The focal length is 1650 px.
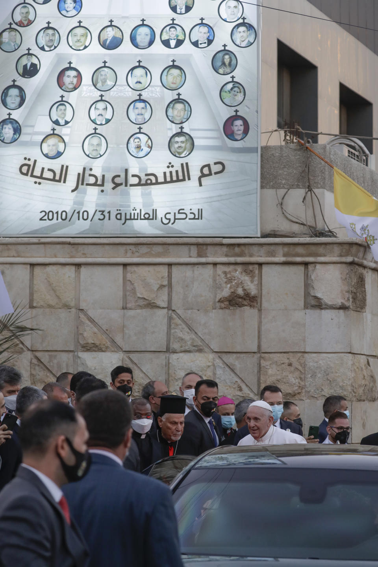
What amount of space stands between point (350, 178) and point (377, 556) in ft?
62.5

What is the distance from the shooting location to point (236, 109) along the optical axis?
24344 mm

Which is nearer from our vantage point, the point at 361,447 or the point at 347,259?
the point at 361,447

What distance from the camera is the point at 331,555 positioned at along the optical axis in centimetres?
726

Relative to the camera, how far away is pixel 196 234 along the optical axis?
23.9 metres

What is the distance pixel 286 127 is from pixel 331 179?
1814 mm

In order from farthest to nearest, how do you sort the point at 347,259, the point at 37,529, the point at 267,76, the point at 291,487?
the point at 267,76, the point at 347,259, the point at 291,487, the point at 37,529

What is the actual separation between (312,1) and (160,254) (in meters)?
12.8

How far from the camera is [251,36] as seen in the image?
80.9 ft

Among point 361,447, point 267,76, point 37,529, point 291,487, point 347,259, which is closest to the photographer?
point 37,529

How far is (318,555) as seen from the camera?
7234 millimetres

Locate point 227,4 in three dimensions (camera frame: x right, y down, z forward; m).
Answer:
(0.59, -4.22, 24.94)

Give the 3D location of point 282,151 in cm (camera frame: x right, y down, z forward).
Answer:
(140, -199, 2473)

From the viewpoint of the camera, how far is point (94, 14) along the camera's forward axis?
2531 cm

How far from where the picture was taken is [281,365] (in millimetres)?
23172

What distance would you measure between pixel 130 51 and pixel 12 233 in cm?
332

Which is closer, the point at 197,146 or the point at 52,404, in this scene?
the point at 52,404

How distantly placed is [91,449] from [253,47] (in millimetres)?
19462

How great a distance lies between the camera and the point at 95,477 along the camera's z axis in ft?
18.1

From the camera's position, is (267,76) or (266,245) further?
(267,76)

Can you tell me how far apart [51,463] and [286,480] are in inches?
129

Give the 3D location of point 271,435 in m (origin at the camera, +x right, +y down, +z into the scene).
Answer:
(0.69, 1.27, 13.84)

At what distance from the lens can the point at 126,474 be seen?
18.1ft
